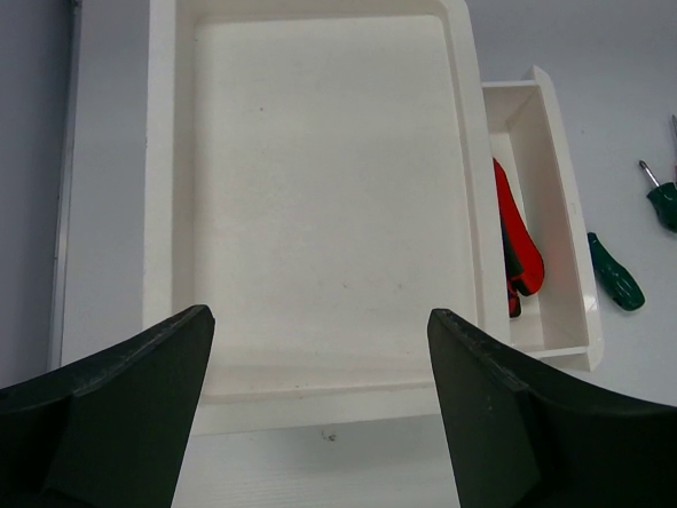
whats closer to the camera the spot at (120, 406) or the spot at (228, 274)
A: the spot at (228, 274)
B: the spot at (120, 406)
Answer: B
If you measured from the camera, would the spot at (538, 431) or the spot at (423, 211) be closer?
A: the spot at (423, 211)
B: the spot at (538, 431)
Answer: B
Of the spot at (520, 367) and the spot at (7, 455), which sits deeper in the scene?
A: the spot at (520, 367)
B: the spot at (7, 455)
Answer: A
